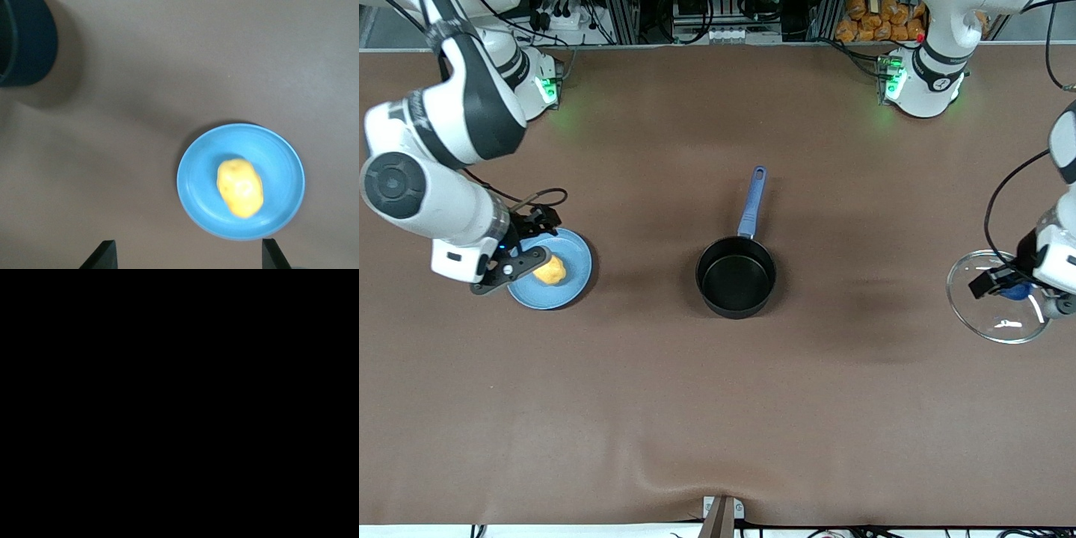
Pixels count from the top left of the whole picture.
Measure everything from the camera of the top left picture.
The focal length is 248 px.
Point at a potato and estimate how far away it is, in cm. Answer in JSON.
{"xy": [240, 187], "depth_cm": 35.1}
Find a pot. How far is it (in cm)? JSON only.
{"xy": [22, 42], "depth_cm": 30.6}
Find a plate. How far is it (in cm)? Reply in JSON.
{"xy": [198, 192], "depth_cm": 41.0}
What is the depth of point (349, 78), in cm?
33.8
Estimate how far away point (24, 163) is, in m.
0.45
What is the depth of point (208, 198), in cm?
41.2
